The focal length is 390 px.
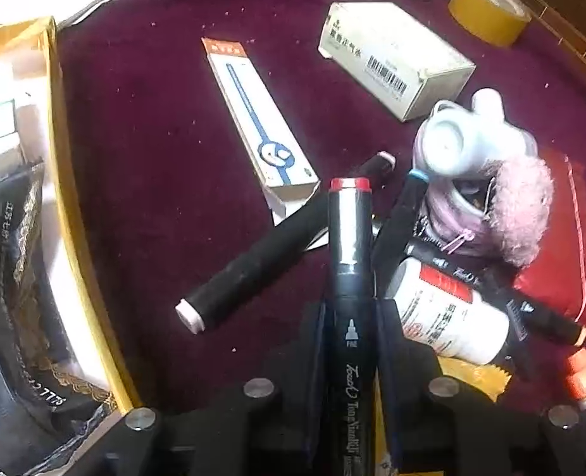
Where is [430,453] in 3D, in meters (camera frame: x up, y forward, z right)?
(-0.042, 0.063, 0.025)

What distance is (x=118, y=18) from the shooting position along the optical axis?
0.875 feet

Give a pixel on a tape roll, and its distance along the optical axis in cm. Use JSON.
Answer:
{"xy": [488, 9], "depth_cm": 37.5}

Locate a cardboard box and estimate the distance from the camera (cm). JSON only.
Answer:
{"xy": [397, 57], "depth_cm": 23.9}

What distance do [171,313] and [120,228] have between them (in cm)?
5.0

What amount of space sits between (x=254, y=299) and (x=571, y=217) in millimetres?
212

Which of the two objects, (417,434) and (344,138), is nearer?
(417,434)

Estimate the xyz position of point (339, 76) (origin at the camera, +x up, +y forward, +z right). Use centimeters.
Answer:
(12.3, 27.8, 3.3)

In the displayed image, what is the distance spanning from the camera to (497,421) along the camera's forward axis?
6.4 centimetres

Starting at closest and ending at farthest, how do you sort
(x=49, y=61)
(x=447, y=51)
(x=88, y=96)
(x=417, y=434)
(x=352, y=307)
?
(x=417, y=434) → (x=352, y=307) → (x=49, y=61) → (x=88, y=96) → (x=447, y=51)

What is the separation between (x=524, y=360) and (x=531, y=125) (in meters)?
0.251

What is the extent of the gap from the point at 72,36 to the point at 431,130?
27.9cm

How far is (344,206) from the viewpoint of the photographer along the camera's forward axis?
0.122m

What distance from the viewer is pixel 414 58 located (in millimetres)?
239

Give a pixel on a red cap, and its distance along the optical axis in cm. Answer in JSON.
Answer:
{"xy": [350, 291], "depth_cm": 11.3}

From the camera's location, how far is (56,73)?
178 millimetres

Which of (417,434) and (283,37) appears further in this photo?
(283,37)

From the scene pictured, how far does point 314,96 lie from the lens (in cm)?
25.8

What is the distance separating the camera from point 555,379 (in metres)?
0.175

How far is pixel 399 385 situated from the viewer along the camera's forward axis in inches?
3.15

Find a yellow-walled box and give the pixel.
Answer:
(68, 177)
